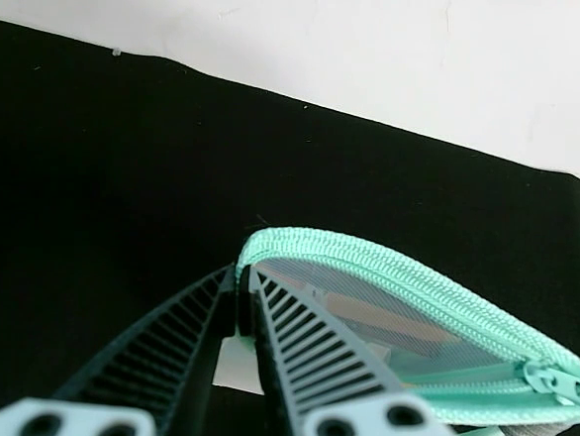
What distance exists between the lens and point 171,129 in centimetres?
27.2

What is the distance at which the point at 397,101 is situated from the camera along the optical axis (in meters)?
0.297

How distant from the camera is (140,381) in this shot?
0.295ft

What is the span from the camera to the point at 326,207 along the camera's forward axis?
278mm

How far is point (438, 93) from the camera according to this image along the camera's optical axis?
30.2cm

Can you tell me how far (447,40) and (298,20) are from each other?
10.5 centimetres

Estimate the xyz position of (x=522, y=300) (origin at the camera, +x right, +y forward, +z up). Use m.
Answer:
(0.144, 0.283, -0.051)

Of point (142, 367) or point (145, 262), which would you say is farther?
point (145, 262)

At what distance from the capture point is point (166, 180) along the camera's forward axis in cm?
26.5

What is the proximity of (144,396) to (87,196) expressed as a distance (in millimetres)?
197

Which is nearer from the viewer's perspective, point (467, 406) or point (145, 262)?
point (467, 406)

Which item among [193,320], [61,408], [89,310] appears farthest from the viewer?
[89,310]

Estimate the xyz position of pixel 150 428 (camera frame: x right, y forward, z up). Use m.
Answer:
(-0.023, 0.074, -0.035)

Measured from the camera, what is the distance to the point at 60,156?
0.259 meters

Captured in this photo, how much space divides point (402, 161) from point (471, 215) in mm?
56

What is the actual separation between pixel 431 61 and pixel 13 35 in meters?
0.271

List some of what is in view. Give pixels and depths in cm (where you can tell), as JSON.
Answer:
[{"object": "zip slider", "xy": [557, 382], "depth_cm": 14.7}, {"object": "pouch", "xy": [379, 274]}]

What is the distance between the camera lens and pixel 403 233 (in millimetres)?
282
